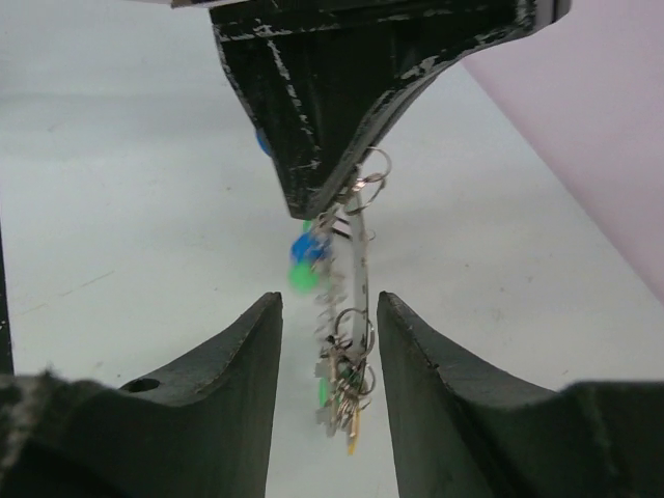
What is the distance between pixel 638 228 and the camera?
1.983 ft

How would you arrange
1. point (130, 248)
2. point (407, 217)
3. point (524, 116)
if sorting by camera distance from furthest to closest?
point (524, 116), point (407, 217), point (130, 248)

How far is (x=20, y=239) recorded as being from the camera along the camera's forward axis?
0.35 meters

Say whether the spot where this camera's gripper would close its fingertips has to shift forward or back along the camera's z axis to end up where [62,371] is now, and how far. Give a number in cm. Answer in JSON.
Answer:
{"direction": "forward", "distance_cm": 16.0}

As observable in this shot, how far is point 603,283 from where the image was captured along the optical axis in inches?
22.37

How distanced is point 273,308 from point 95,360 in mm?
255

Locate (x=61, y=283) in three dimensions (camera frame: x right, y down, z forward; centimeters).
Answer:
(-21.0, 2.7, 34.4)

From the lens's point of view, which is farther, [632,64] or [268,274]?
[632,64]

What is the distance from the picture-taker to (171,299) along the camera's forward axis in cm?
36.6

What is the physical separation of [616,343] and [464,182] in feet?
0.87

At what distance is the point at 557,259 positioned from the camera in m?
0.57

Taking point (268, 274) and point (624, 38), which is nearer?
point (268, 274)

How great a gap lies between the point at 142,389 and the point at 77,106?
47.5 cm

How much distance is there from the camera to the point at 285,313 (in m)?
0.39

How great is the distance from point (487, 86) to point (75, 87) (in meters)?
0.64

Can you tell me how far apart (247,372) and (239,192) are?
15.27 inches

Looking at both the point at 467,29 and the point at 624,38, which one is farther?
the point at 624,38

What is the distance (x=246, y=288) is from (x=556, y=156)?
21.58 inches

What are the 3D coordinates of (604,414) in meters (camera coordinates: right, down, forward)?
(0.020, 0.012, 0.033)

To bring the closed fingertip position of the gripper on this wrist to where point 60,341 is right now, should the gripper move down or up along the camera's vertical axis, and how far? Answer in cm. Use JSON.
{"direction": "down", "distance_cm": 5.0}

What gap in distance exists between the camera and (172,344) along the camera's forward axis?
0.34 meters

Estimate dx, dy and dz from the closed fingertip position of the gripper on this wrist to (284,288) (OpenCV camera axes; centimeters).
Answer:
(-4.2, 1.9, 25.8)

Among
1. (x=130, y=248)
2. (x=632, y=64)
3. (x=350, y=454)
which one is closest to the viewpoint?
(x=350, y=454)

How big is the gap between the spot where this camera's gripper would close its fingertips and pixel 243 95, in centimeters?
7.9

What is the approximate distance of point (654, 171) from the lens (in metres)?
0.58

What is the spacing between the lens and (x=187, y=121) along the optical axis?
1.612ft

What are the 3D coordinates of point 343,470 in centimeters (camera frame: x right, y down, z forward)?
(0.9, 16.6, 33.2)
